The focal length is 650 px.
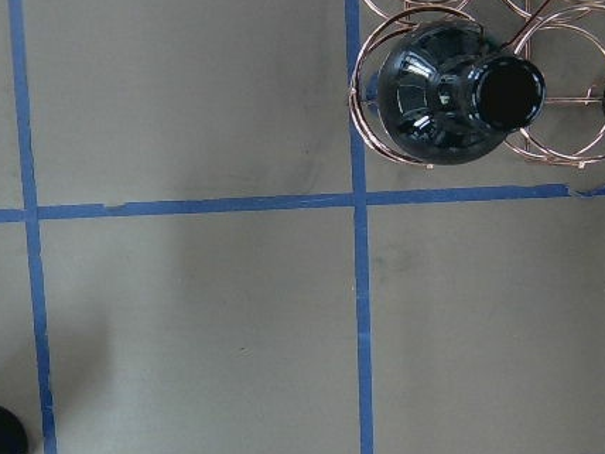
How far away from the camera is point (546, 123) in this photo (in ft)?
1.54

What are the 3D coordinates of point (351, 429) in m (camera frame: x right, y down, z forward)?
(0.037, 0.155, 0.500)

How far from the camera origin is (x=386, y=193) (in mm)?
480

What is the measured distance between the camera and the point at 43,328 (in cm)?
50.3

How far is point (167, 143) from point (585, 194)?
1.017ft

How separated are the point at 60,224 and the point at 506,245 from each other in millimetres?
333

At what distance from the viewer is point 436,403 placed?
494mm

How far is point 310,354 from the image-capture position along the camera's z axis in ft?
1.62

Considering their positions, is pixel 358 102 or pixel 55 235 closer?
pixel 358 102

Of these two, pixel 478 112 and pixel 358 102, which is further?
pixel 358 102

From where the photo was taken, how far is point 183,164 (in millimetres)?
485

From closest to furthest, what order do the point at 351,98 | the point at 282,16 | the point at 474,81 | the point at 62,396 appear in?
the point at 474,81
the point at 351,98
the point at 282,16
the point at 62,396

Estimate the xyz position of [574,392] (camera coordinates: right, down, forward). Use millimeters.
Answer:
(207, 126, 488)

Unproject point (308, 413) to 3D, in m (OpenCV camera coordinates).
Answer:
(0.005, 0.143, 0.500)

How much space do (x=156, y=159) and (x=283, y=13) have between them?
0.14m

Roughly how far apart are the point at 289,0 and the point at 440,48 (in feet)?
0.63

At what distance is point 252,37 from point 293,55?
0.106 feet

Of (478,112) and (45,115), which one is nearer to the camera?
(478,112)

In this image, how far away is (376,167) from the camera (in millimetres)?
478

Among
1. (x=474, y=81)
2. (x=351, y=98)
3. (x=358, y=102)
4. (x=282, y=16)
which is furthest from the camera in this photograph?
(x=282, y=16)

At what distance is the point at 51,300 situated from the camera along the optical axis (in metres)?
0.50

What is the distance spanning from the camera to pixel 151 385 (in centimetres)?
50.4

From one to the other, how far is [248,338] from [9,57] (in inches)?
10.62
